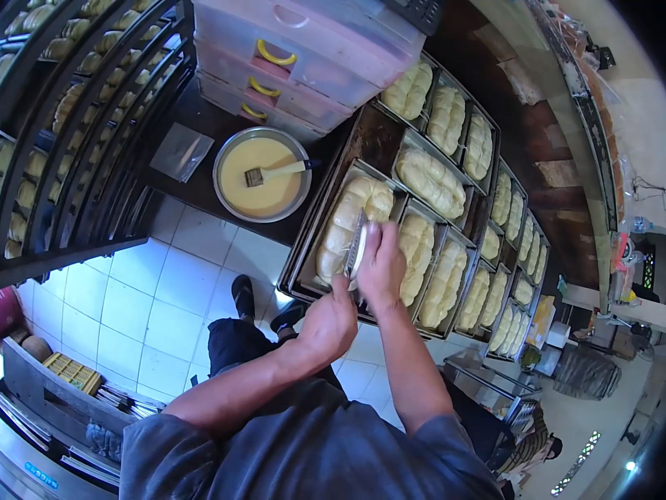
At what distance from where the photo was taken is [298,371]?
30.1 centimetres

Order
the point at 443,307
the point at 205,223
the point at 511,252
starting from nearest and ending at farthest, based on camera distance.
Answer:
1. the point at 443,307
2. the point at 511,252
3. the point at 205,223

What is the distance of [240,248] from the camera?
4.179 ft

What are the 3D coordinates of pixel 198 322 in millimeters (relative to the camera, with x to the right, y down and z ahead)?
(-737, 400, 1235)

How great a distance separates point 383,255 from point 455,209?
31.7cm

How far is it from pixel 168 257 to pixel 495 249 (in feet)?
4.913

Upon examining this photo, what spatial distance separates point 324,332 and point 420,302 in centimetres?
29.5

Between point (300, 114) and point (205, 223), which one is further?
point (205, 223)

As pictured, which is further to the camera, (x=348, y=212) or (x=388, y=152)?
(x=388, y=152)

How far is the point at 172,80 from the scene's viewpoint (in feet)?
1.793

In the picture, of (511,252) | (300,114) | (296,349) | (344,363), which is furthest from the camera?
(344,363)

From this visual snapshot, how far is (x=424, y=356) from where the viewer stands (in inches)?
13.88

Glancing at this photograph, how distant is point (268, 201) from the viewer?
48.1 centimetres

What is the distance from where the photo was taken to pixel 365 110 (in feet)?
1.550

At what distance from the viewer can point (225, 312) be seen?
1.279 metres

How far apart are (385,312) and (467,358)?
2.676 metres

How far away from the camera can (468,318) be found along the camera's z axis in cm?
76.5

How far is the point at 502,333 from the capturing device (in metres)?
0.899

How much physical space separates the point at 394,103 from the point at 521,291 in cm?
102.6

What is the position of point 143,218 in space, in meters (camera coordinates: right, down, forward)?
(-0.869, -0.154, 0.942)

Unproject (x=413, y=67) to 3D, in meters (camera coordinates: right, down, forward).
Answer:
(0.208, -0.441, 0.485)

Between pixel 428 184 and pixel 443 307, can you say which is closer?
pixel 428 184

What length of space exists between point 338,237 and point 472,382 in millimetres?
2395
